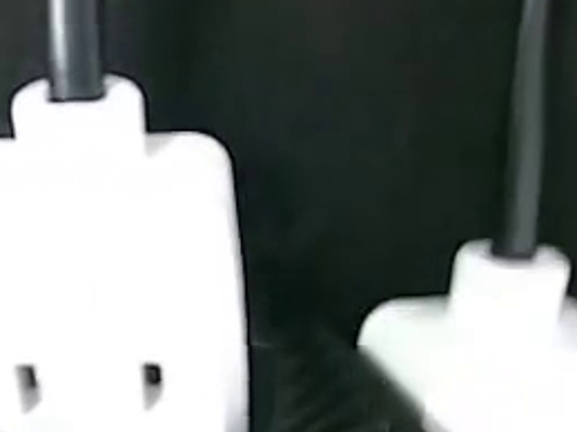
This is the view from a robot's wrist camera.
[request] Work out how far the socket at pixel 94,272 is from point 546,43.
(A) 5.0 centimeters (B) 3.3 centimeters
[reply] A
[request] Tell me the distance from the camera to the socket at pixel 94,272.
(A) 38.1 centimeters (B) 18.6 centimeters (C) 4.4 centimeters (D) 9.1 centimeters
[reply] D
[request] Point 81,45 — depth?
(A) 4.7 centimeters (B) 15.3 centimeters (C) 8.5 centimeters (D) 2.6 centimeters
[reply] C
